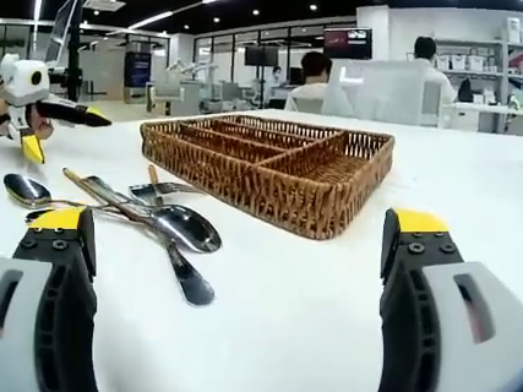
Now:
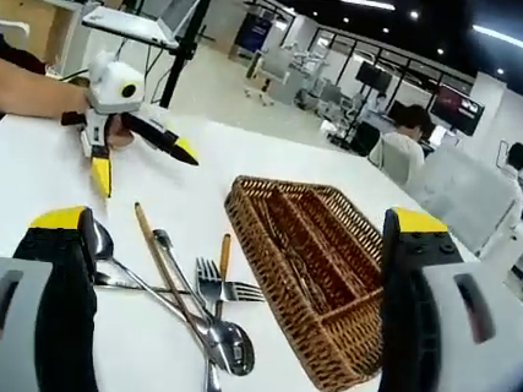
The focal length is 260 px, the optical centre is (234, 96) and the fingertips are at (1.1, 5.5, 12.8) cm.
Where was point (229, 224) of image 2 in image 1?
[150, 162]
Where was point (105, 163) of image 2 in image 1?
[34, 138]
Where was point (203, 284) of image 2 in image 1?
[138, 192]
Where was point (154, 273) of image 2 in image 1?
[92, 200]
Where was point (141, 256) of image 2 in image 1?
[76, 194]
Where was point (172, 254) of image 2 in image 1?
[104, 185]
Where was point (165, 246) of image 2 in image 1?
[97, 182]
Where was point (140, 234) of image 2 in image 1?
[72, 183]
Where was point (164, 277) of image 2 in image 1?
[101, 199]
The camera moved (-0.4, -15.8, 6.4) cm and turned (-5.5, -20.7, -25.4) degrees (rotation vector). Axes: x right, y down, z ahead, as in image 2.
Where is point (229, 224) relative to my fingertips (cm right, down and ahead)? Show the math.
In image 1: (150, 162)
Lens distortion: too large to triangulate
Depth by eye ≈ 35.5 cm
Right of the camera ≈ -0.7 cm
Down from the camera ≈ 19.2 cm
Offset = (right, down, depth) - fingertips = (-0.7, 19.2, 35.5) - (1.1, 5.5, 12.8) = (-1.8, 13.7, 22.7) cm
Would closing now pinch that exact spot? no
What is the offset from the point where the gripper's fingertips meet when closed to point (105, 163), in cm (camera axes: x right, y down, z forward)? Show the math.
In image 1: (34, 138)
Lens distortion: too large to triangulate
Depth by eye ≈ 28.1 cm
Right of the camera ≈ -15.7 cm
Down from the camera ≈ 8.1 cm
Offset = (right, down, depth) - fingertips = (-15.7, 8.1, 28.1) - (1.1, 5.5, 12.8) = (-16.8, 2.6, 15.3) cm
Would closing now pinch that exact spot? no
